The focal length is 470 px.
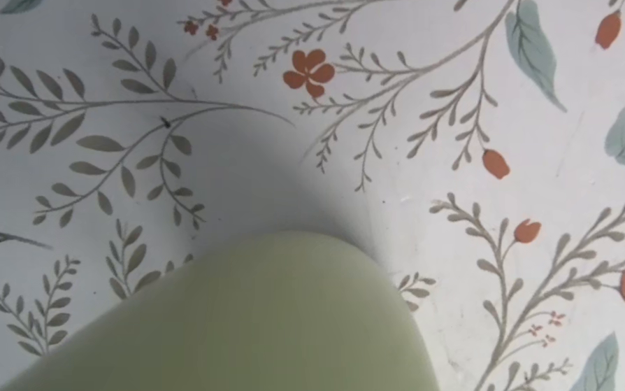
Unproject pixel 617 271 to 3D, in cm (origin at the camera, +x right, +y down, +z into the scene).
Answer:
(10.0, 2.3, 13.7)

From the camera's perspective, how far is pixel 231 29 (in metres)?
0.16

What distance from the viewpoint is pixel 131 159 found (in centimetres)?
17.2

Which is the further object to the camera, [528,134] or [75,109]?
[75,109]

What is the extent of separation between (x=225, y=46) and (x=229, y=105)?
17 mm

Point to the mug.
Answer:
[246,352]

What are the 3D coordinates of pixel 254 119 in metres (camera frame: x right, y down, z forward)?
(-0.017, -0.022, 0.162)

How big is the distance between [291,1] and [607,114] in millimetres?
106

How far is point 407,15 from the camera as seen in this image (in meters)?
0.15

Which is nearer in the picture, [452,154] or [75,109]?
[452,154]

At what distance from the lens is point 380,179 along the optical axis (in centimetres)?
15.4

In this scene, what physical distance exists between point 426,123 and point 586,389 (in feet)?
0.33

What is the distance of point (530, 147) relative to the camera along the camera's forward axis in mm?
142

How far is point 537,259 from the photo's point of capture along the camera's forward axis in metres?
0.14

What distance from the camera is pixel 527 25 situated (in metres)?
0.14

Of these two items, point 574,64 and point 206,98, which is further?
point 206,98

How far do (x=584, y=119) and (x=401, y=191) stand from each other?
0.205 feet

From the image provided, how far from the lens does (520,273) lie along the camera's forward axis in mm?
145
